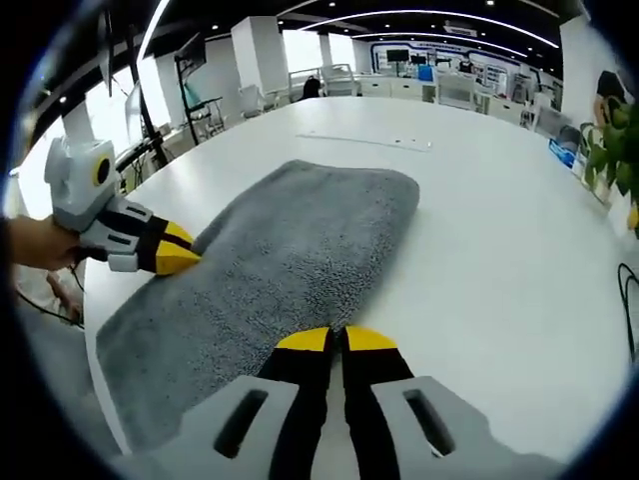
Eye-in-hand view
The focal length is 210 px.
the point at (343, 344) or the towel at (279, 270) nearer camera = point at (343, 344)
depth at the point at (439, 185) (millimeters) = 234
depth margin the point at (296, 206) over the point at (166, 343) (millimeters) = 89
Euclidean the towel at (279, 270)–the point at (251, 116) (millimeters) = 3426
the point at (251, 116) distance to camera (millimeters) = 2773
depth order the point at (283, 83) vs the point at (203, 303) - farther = point at (283, 83)
